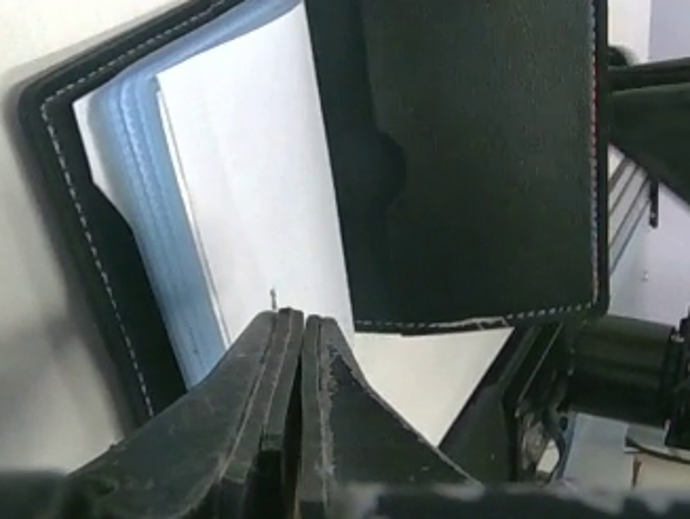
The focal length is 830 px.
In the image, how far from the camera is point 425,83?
199 millimetres

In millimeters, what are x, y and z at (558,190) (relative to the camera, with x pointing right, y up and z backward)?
(53, 18, -210)

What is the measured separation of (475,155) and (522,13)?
0.118ft

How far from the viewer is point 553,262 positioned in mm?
219

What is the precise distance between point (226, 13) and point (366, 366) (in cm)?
13.9

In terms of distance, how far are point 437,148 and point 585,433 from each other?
1.223 ft

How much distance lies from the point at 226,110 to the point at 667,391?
37.0 centimetres

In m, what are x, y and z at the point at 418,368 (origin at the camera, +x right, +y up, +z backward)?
(0.028, -0.041, -0.322)

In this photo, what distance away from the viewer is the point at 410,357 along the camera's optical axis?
314 mm

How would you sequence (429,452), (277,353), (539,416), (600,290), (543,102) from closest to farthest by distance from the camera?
(429,452) < (277,353) < (543,102) < (600,290) < (539,416)

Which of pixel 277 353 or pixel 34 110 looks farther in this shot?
pixel 34 110

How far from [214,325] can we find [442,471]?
0.098m

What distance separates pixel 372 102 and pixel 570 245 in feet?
0.210

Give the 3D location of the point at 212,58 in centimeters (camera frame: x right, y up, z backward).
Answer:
(-2.6, 3.9, -15.8)

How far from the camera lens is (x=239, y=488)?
7.2 cm

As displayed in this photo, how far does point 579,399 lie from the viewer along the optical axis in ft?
1.607

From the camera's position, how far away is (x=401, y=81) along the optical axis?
7.83 inches

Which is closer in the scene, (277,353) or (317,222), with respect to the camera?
(277,353)

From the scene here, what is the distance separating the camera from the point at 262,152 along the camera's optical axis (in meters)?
0.179

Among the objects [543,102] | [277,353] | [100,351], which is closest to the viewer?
[277,353]

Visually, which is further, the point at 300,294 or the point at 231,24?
the point at 300,294

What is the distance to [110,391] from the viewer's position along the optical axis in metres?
0.173

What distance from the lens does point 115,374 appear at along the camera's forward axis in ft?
0.561
